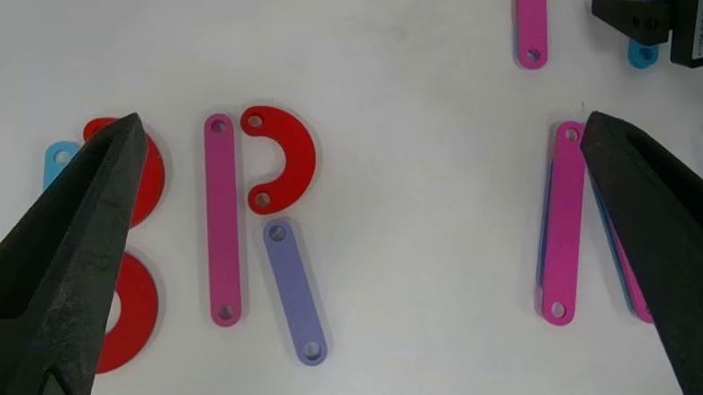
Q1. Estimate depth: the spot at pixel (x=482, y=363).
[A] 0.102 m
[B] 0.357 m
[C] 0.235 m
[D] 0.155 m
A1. B

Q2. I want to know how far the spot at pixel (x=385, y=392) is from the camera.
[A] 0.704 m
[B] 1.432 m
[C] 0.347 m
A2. C

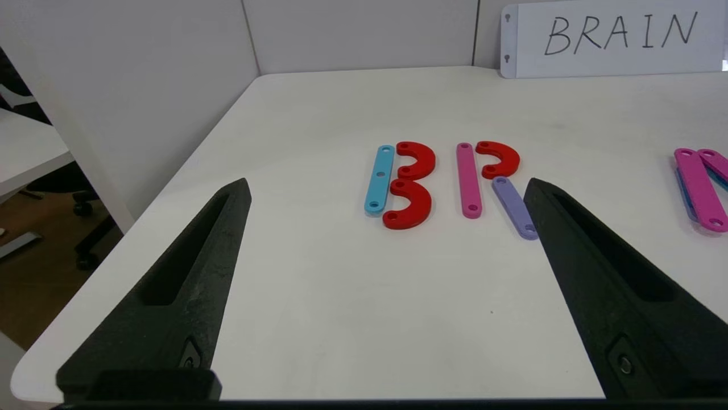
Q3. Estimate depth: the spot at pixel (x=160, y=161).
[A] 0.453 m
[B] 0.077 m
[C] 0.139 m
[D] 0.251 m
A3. A

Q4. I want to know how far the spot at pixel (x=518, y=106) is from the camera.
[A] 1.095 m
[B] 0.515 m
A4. B

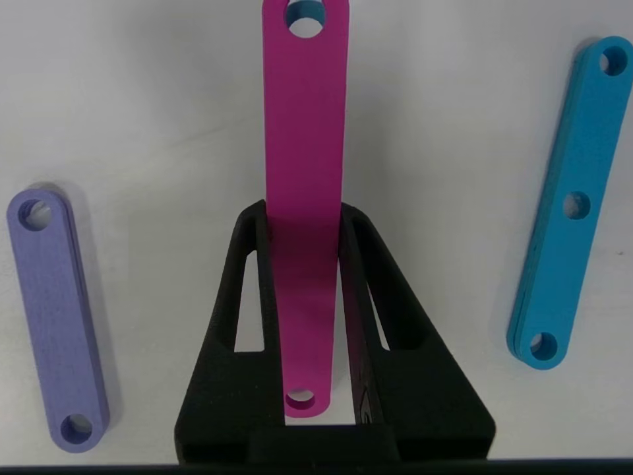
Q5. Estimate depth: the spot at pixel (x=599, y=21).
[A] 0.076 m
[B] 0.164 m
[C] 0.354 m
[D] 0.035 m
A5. B

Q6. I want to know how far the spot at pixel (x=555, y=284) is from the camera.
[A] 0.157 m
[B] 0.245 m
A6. A

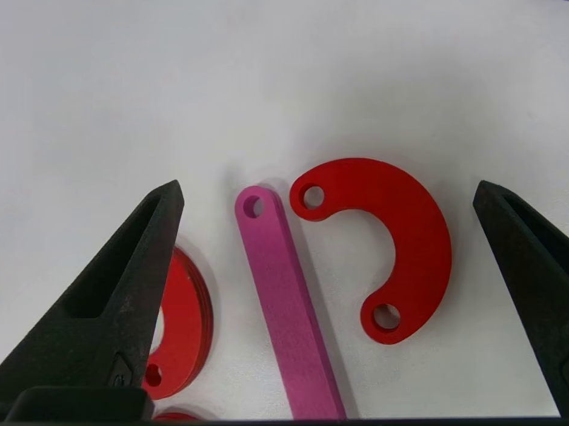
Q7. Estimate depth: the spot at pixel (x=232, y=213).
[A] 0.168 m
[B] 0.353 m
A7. A

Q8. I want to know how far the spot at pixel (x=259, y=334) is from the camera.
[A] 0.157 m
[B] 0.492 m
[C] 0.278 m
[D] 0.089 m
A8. A

